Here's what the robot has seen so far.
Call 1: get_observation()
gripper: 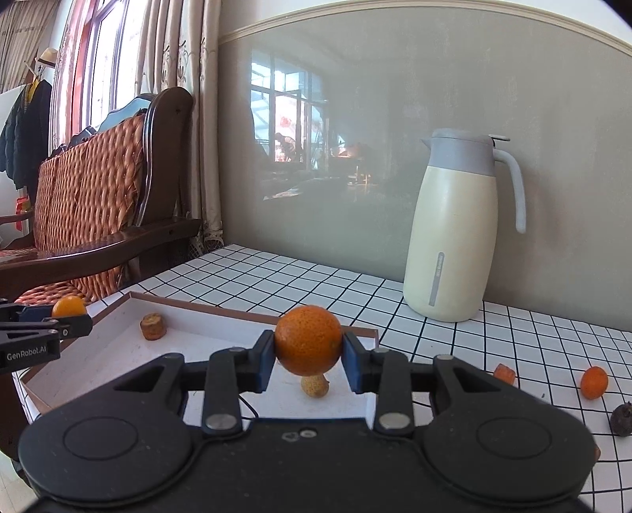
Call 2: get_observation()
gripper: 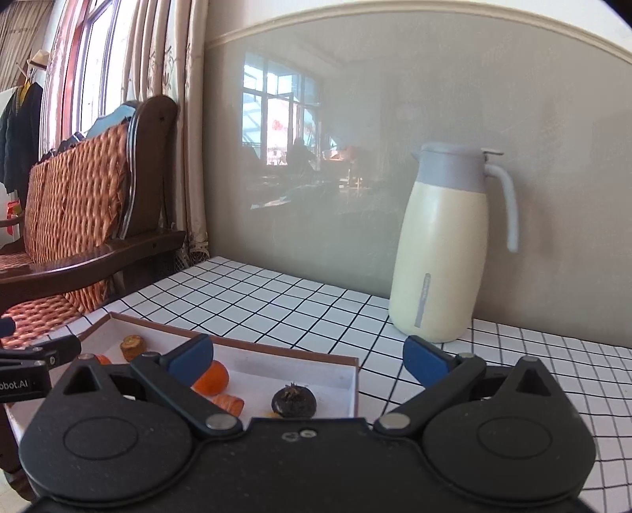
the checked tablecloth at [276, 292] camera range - 53.9 cm.
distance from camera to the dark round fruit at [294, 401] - 26.3 cm.
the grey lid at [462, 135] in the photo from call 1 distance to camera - 32.5 cm.
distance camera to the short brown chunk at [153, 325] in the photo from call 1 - 33.8 cm.
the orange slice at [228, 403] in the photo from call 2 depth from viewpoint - 26.1 cm.
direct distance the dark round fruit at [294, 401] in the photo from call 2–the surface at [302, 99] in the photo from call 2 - 53.9 cm.
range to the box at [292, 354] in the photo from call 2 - 31.1 cm.
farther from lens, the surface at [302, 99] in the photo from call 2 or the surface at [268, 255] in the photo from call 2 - The surface at [268, 255] in the photo from call 2.
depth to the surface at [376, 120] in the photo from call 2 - 47.6 cm.
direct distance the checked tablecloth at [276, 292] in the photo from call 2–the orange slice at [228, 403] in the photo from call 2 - 29.2 cm.
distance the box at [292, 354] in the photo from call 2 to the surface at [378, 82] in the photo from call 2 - 47.5 cm.
